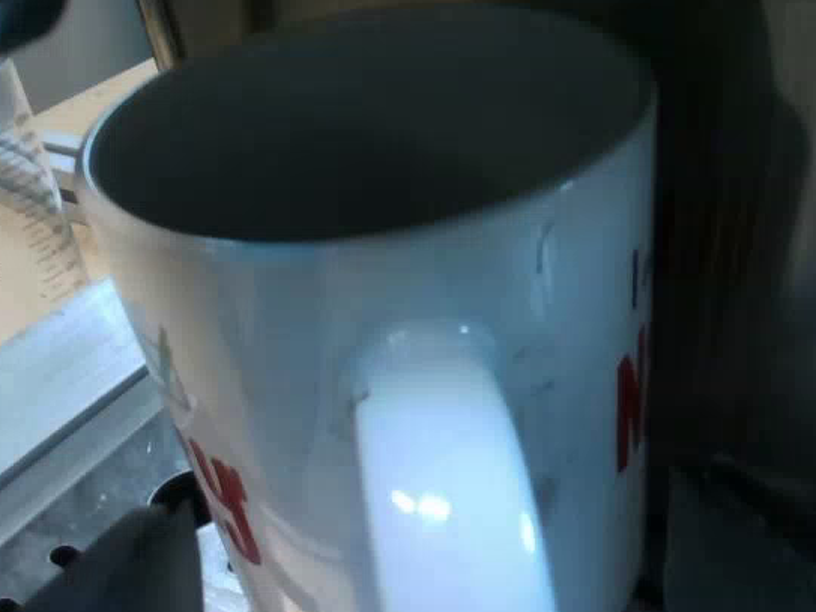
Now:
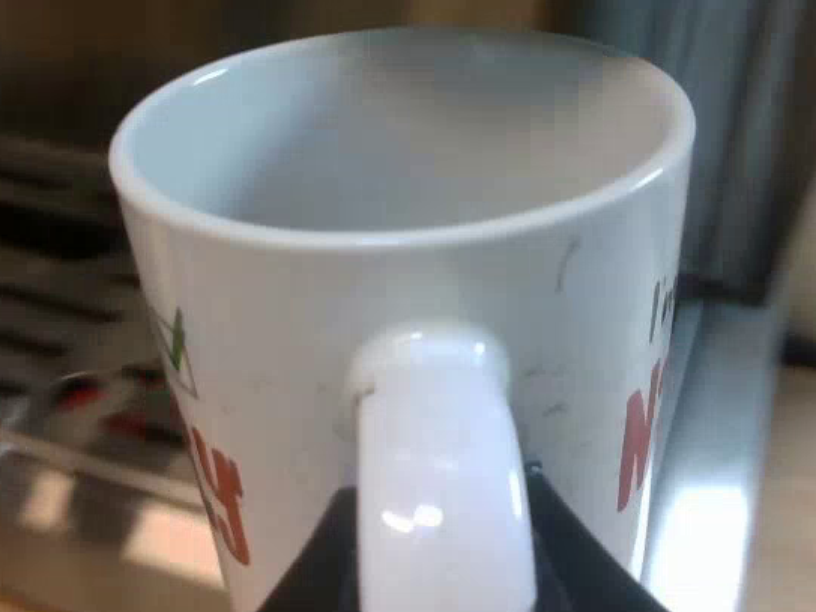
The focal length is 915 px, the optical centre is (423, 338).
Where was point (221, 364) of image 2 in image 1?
moved
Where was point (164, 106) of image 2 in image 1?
moved
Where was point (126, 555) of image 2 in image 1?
out of view
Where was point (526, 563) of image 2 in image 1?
moved
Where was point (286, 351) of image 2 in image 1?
moved
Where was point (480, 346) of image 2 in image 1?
moved
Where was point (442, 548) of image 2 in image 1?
moved
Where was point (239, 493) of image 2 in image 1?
moved
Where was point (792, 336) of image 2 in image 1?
out of view
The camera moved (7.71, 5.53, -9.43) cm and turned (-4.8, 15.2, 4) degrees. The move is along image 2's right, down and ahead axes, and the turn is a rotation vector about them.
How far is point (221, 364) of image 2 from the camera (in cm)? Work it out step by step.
Match in image 1: it moved, so can't triangulate
Depth ≈ 11.3 cm
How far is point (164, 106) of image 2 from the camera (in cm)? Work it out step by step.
Match in image 1: it moved, so can't triangulate
Depth ≈ 14.0 cm
